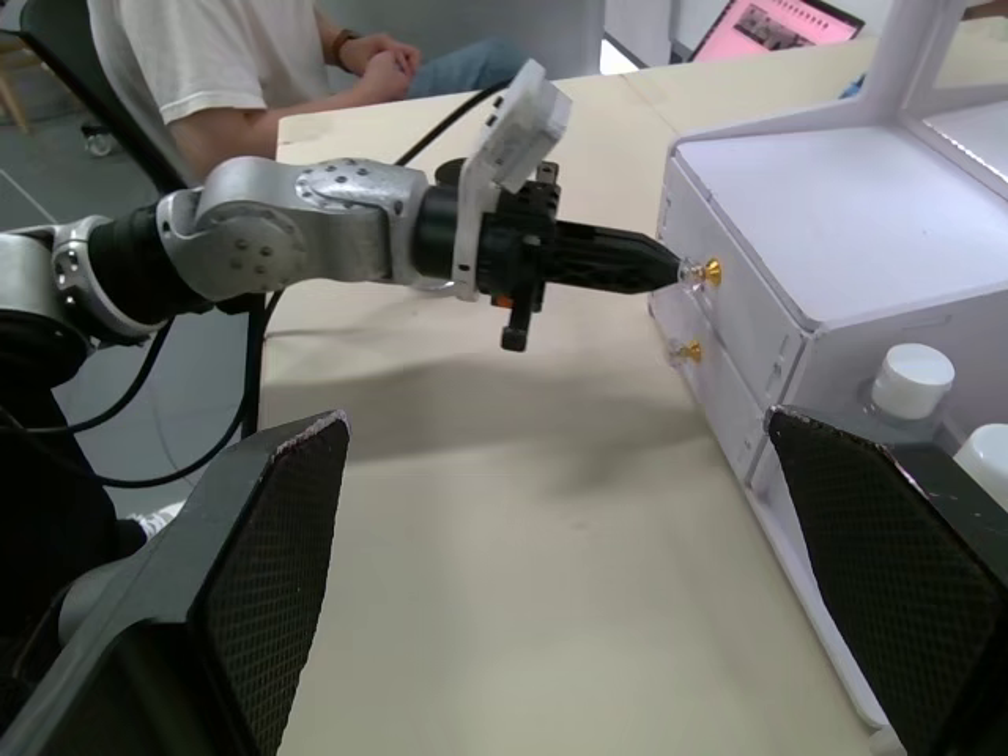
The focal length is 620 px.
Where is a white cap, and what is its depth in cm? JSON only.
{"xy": [915, 377], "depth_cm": 22.7}
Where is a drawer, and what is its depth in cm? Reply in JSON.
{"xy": [761, 337], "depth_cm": 26.8}
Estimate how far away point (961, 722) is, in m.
0.06
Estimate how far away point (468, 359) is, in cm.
40.5
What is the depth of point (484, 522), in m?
0.32
